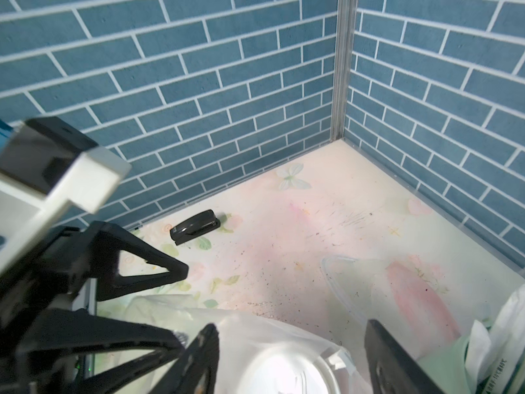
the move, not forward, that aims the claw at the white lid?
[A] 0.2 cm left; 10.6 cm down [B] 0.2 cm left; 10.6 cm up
A

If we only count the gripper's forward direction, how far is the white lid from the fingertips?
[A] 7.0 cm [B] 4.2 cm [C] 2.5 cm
B

